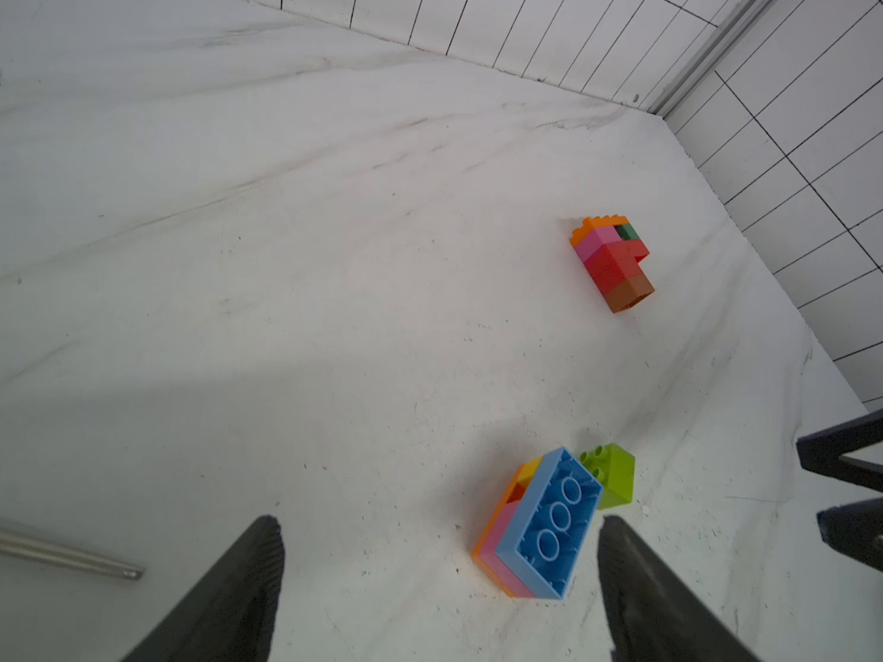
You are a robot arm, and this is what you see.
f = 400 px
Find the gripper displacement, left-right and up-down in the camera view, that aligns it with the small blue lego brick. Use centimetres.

4.9 right and 10.0 down

